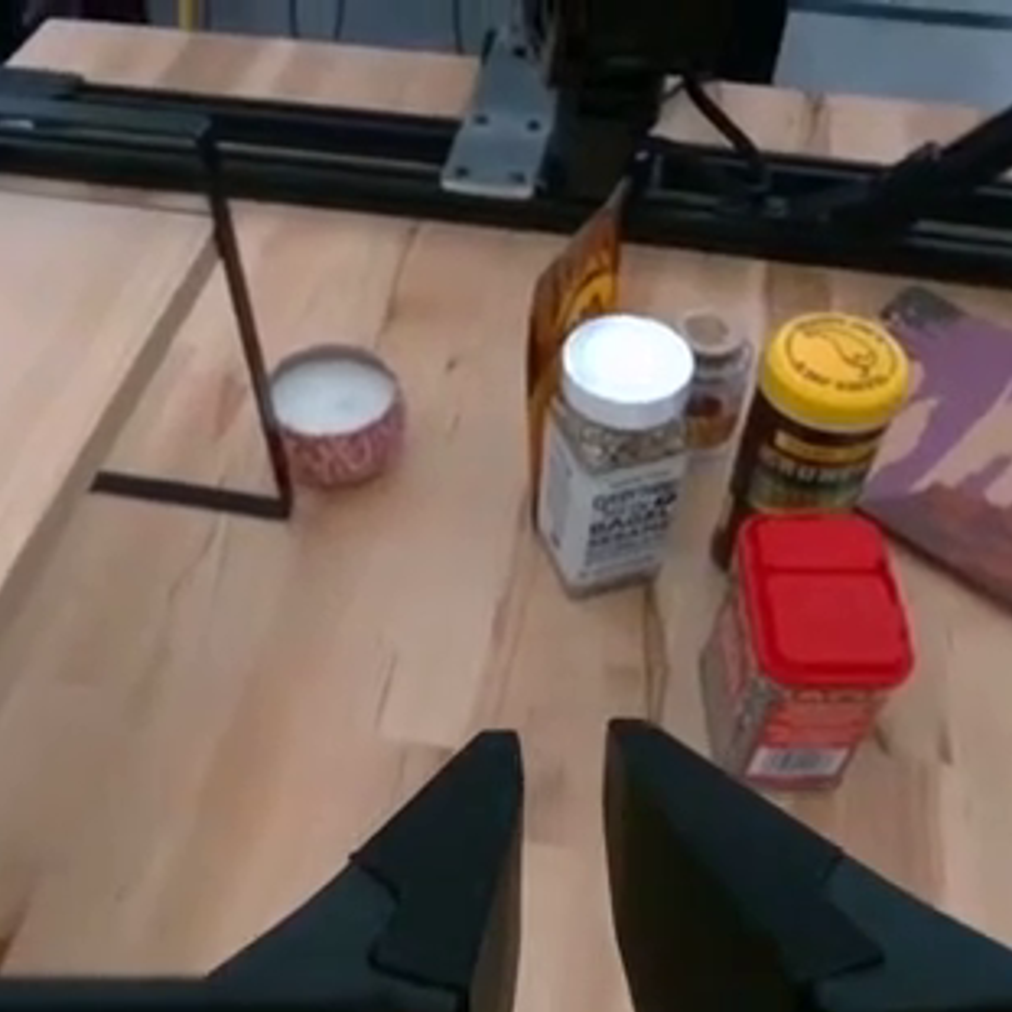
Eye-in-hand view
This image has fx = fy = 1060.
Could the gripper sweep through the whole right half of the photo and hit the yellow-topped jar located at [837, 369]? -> yes
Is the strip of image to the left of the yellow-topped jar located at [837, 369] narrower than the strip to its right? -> no
